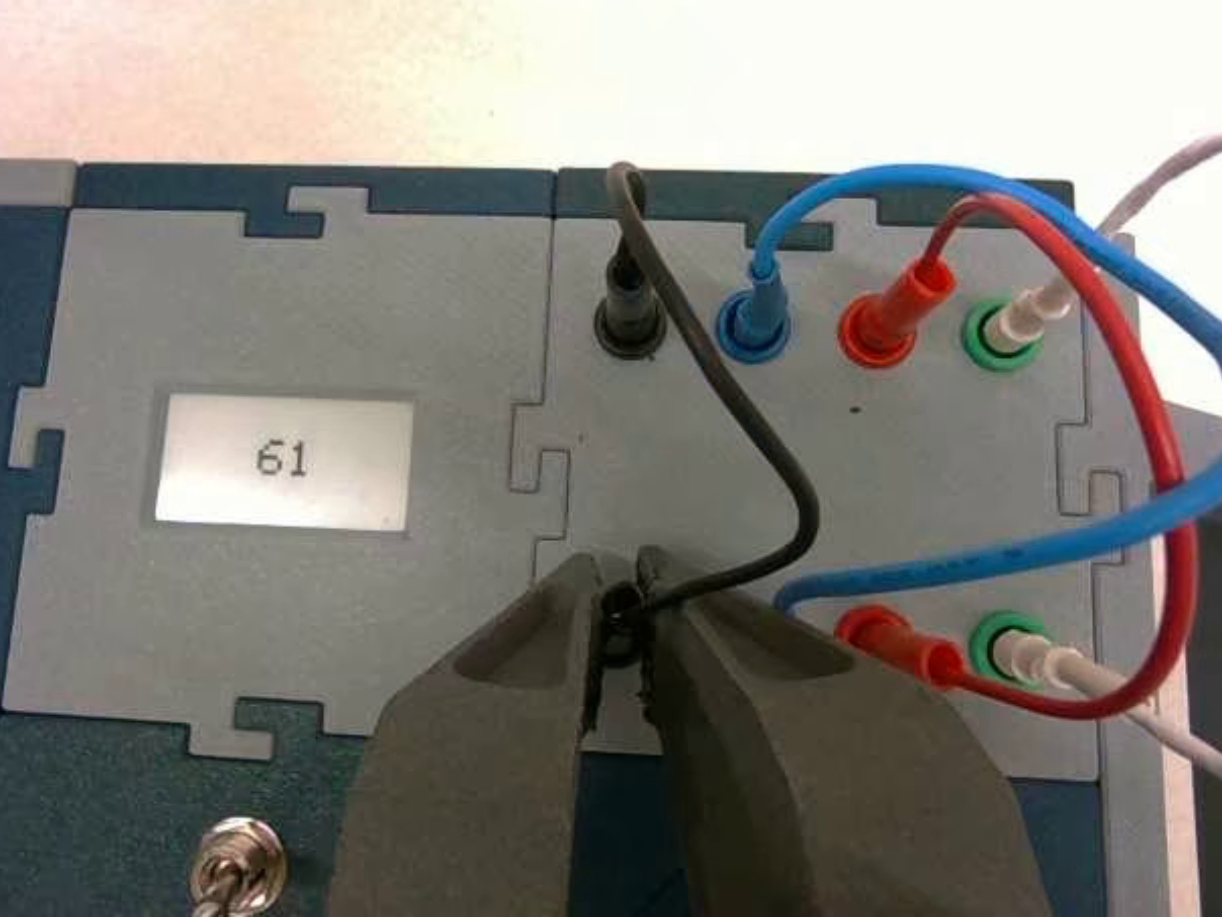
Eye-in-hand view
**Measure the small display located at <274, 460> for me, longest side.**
Around 5.0 centimeters

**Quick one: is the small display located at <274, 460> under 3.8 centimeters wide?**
Yes

